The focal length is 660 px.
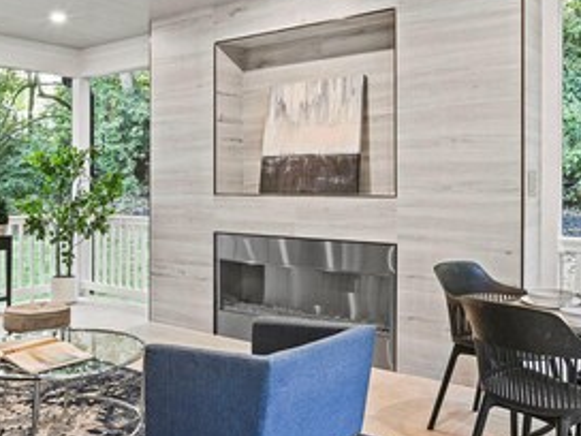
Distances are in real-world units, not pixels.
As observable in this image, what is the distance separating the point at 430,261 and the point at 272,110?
6.09 ft

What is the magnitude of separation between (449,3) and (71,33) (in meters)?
3.88

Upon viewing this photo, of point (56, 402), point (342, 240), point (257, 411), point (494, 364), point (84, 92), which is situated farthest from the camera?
point (84, 92)

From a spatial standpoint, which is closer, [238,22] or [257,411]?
[257,411]

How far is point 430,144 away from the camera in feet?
14.4

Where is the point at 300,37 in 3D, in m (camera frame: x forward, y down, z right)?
(5.26, -1.46, 0.06)

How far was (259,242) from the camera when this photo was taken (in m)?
5.23

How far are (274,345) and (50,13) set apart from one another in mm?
4217

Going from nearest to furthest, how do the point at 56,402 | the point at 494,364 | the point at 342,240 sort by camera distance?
the point at 494,364 → the point at 56,402 → the point at 342,240

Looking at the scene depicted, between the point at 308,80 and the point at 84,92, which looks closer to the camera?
the point at 308,80

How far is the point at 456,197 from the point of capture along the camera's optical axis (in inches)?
170

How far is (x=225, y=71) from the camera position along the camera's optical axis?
551 centimetres

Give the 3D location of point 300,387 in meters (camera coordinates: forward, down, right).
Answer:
(2.08, 0.52, 0.02)

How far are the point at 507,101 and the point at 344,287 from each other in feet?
5.99

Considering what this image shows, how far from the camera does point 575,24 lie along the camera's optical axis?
14.7 feet

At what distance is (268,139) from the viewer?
17.7 feet

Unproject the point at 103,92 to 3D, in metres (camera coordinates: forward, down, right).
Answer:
(7.21, -1.42, -2.13)

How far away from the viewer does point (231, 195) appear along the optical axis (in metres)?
5.38

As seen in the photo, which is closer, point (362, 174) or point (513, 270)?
point (513, 270)

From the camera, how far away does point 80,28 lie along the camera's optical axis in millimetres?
6196

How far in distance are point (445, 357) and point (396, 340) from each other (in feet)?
1.16

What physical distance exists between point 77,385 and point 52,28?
376 centimetres

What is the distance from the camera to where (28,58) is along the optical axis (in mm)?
6634
